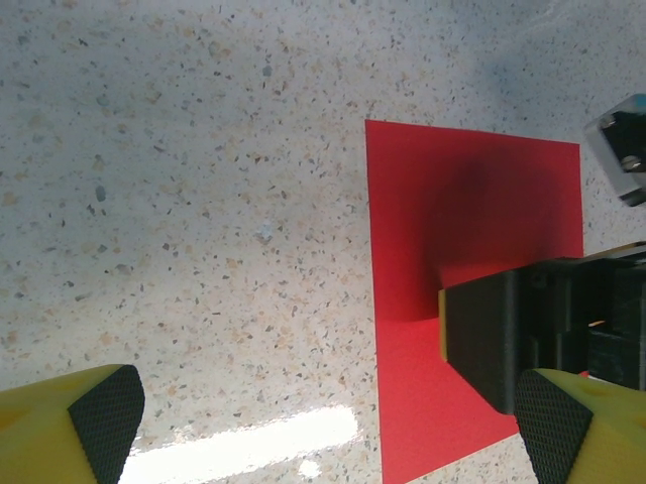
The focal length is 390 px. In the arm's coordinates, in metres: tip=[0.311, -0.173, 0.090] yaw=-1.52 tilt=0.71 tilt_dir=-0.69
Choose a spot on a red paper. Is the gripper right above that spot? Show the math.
Red paper: pixel (469, 204)
Where the gripper would land: (231, 328)
Gap right in the picture ≈ 0.140 m
Gap up in the picture ≈ 0.060 m
Picture right, in the arm's axes = (cos(yaw), sin(yaw)) = (cos(-1.52), sin(-1.52)) = (0.051, -0.999)
Picture up, in the arm's axes = (-sin(yaw), cos(yaw)) = (0.999, 0.051)
Move = gap right × picture right + gap up × picture up = 0.140 × (0.051, -0.999) + 0.060 × (0.999, 0.051) = (0.067, -0.137) m
Target = tip + move = (0.311, -0.173) + (0.067, -0.137) = (0.378, -0.310) m
Length of the move = √(0.067² + (-0.137)²) = 0.153 m
Lined up (within 0.02 m)? 0.153 ≥ 0.02, so no
